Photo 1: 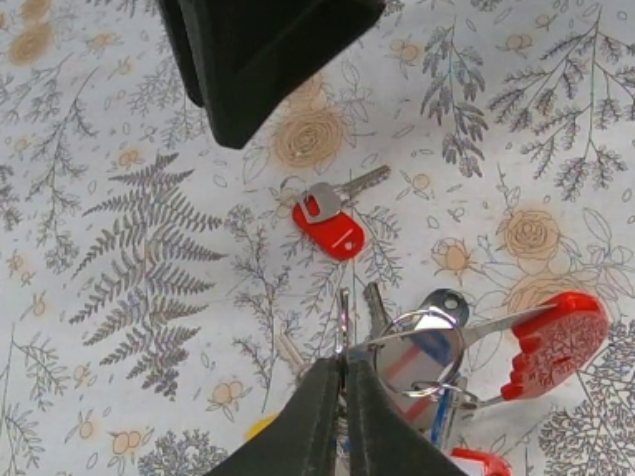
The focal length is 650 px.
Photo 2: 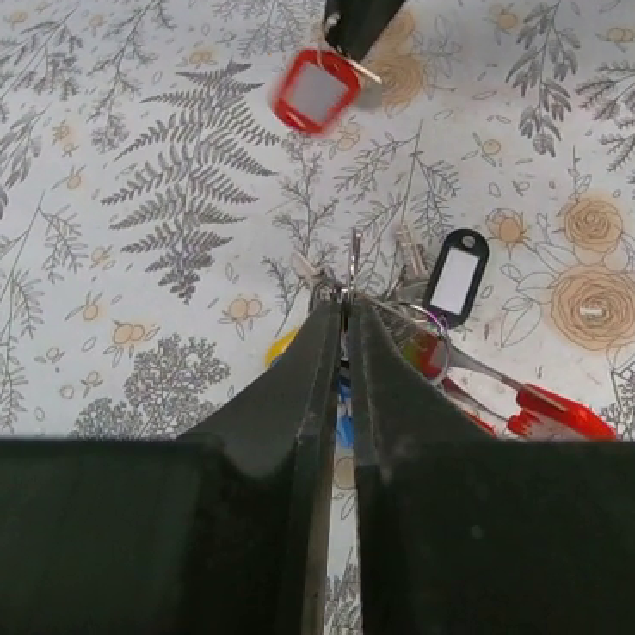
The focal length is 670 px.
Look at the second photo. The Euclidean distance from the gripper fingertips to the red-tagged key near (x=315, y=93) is 7 cm.
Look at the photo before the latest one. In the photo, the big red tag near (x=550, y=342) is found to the right of the gripper.
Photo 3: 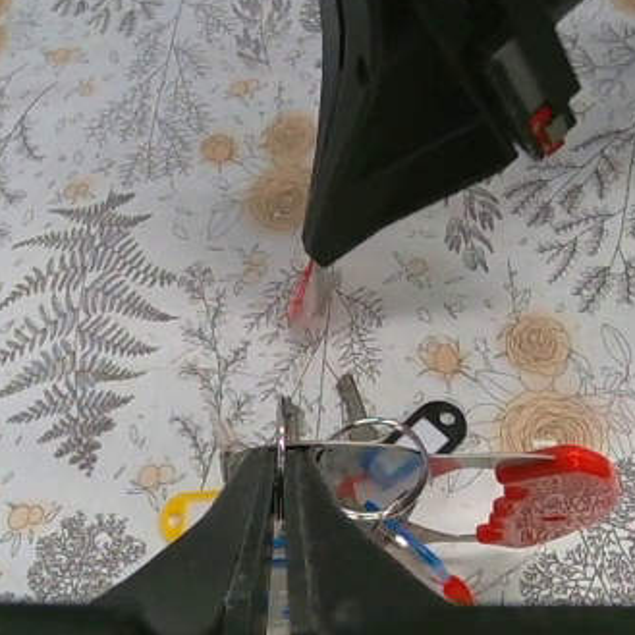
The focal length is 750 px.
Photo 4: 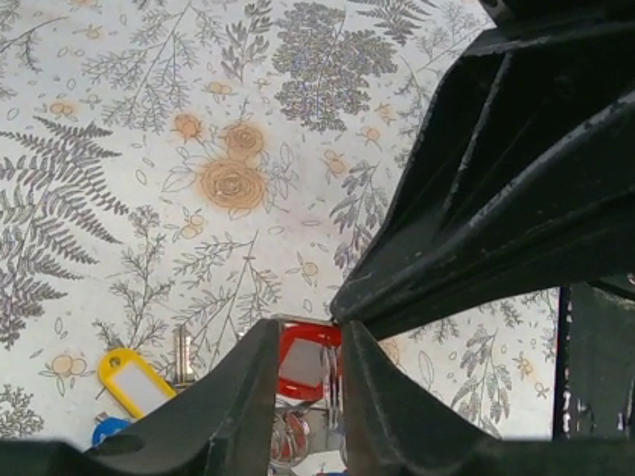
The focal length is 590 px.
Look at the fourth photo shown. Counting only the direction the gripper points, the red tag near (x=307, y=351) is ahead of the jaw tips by 1 cm.
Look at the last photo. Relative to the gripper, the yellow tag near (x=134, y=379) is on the left.
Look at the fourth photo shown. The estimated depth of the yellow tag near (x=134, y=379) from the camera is 30 cm.
